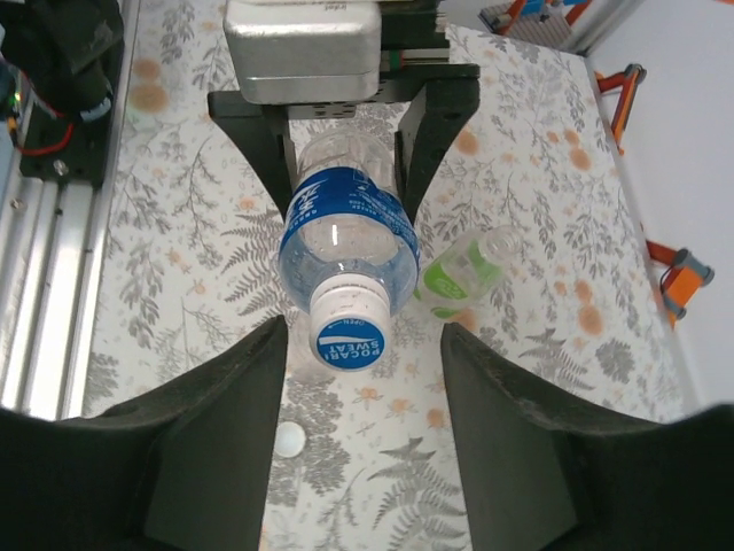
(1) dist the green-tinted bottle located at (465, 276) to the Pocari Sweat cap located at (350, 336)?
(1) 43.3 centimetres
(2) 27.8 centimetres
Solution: (2) 27.8 centimetres
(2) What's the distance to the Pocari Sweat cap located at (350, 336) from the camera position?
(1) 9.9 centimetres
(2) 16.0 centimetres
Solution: (2) 16.0 centimetres
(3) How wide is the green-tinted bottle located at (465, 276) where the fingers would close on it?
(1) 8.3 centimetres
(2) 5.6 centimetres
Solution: (2) 5.6 centimetres
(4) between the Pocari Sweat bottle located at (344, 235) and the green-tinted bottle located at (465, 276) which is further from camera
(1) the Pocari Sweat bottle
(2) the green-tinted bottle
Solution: (2) the green-tinted bottle
